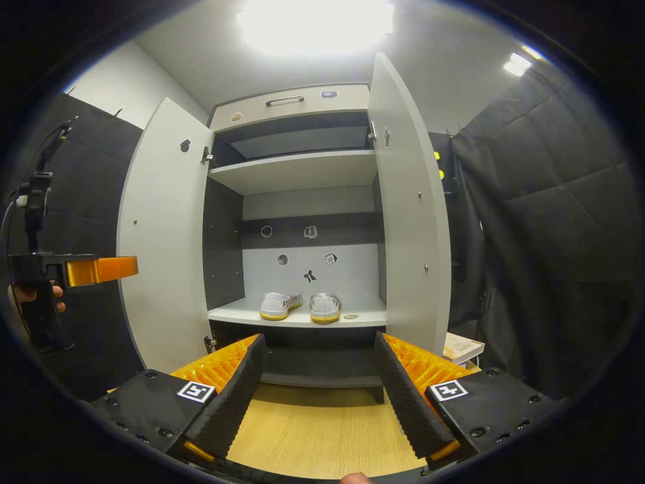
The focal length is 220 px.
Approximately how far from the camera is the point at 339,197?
73.8 cm

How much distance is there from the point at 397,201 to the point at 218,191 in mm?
512

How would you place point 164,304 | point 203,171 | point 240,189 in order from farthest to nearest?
point 240,189 > point 203,171 > point 164,304

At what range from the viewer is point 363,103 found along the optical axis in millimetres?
475

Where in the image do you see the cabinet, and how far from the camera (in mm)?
(293,101), 496 mm

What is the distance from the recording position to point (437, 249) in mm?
200

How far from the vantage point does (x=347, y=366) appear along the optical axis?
0.49 metres

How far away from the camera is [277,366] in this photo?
0.50 m

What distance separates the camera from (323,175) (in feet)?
2.05

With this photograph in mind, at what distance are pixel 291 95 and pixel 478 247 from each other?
112.3 centimetres

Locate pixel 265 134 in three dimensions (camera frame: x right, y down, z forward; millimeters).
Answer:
(-179, -387, 585)

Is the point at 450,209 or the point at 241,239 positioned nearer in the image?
the point at 241,239

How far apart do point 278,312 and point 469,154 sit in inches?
49.62

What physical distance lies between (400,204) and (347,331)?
21.67 inches

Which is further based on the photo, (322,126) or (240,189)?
(240,189)

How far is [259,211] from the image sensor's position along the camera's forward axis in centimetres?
76.2

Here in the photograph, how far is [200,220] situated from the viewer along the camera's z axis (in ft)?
1.60

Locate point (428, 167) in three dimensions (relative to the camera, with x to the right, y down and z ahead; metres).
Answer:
(0.119, -0.095, 0.206)
